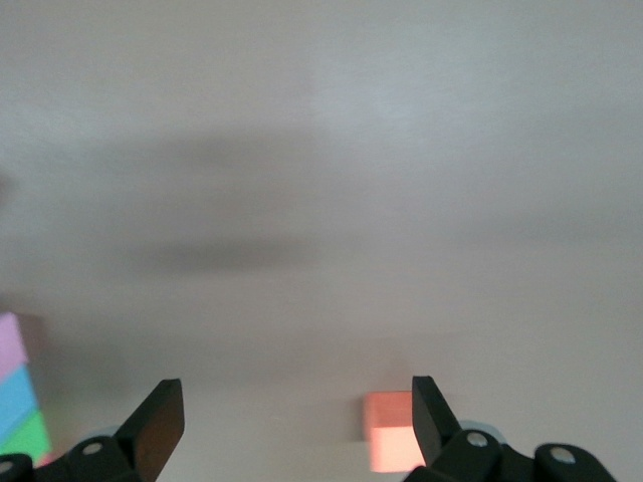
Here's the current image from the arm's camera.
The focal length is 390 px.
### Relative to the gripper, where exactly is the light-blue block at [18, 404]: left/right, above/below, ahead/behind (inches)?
left 12.8 inches / down 5.9 inches / forward 9.9 inches

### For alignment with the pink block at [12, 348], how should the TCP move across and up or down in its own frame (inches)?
left 12.8 inches / down 3.3 inches

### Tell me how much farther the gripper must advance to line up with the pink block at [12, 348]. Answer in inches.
approximately 9.8 inches

